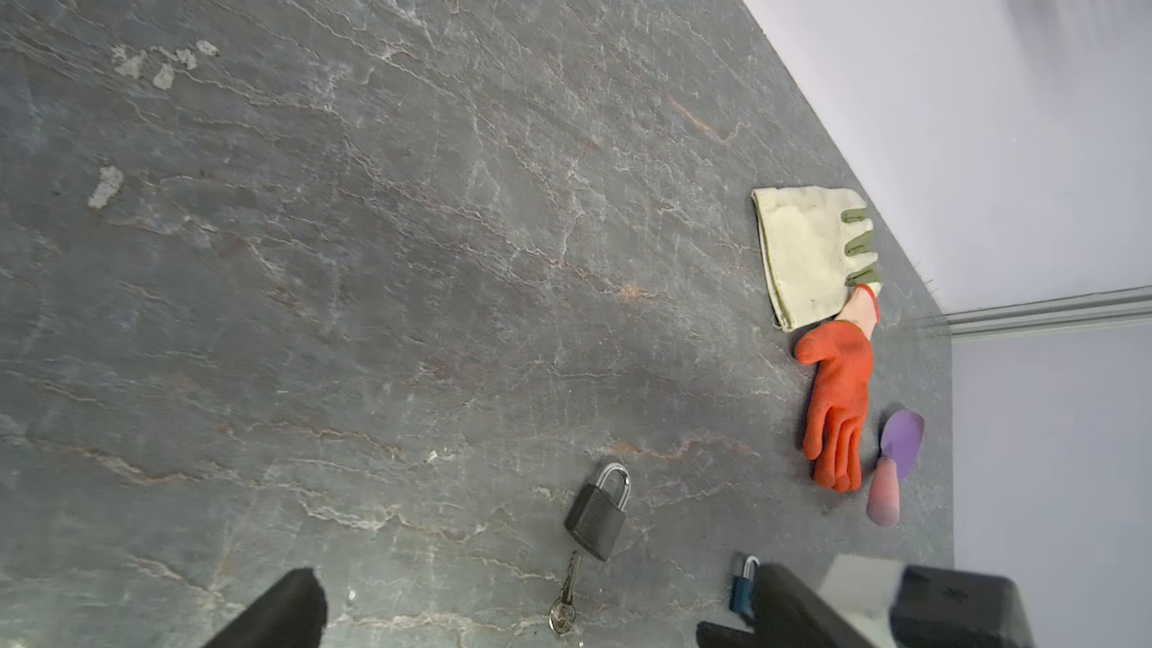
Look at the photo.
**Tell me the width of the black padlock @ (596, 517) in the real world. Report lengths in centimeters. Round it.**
Approx. 3 cm

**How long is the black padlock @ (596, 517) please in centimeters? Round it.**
Approx. 6 cm

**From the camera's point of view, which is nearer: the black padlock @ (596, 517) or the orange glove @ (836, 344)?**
The black padlock

